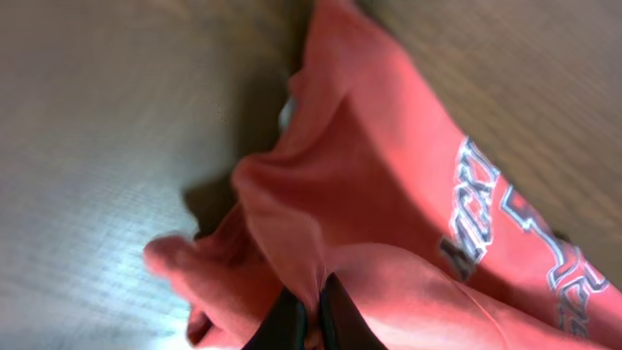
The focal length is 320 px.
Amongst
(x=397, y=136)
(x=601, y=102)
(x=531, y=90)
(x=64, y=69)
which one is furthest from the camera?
(x=601, y=102)

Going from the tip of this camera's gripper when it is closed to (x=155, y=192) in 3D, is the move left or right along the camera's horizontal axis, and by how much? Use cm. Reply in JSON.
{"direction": "left", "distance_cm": 9.1}

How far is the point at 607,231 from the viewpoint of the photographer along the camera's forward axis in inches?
11.97

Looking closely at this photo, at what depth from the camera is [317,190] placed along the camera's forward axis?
8.01 inches

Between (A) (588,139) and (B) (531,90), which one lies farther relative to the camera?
(A) (588,139)

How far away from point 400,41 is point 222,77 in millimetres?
123

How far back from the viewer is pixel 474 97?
239mm

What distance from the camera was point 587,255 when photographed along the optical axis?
300 mm

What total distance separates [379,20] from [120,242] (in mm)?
213

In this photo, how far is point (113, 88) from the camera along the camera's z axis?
17.0 cm

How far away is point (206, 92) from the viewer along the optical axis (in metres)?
0.184

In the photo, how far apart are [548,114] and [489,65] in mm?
75

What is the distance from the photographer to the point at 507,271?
0.872 feet

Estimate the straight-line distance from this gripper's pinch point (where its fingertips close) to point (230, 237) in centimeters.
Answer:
10.3

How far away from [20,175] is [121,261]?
0.068m

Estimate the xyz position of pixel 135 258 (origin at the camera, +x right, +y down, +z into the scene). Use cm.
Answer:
(-10.5, 4.9, 18.5)

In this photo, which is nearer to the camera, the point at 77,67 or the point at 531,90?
the point at 77,67

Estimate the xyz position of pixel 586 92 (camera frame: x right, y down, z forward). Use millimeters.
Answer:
(238, -72, 272)

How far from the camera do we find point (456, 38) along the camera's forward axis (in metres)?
0.227

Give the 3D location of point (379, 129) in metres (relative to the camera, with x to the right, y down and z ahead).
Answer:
(0.045, -0.031, 0.214)

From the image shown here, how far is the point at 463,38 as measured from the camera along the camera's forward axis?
0.752ft

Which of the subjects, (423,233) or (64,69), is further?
(423,233)

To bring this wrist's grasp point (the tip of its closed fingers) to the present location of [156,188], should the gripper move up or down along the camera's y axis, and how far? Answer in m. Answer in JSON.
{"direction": "up", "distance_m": 0.027}

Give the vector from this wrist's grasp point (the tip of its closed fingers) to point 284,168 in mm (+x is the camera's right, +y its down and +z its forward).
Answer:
(-17, -38, 101)

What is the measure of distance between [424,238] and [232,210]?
0.464 ft

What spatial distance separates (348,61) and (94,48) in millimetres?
143

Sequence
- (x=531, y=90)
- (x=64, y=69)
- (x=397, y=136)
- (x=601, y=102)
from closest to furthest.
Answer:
(x=64, y=69), (x=397, y=136), (x=531, y=90), (x=601, y=102)
